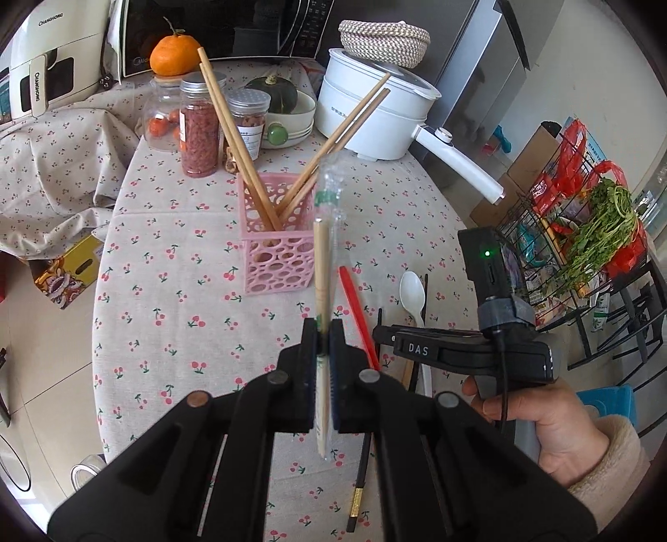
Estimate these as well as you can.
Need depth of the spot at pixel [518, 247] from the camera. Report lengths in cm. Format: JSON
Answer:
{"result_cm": 46.1}
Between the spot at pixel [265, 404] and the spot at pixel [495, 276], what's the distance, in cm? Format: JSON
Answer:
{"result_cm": 15.1}
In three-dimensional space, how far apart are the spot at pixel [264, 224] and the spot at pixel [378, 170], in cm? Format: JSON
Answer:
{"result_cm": 31.7}
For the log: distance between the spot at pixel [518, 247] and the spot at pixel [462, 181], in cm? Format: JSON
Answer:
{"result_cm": 97.0}
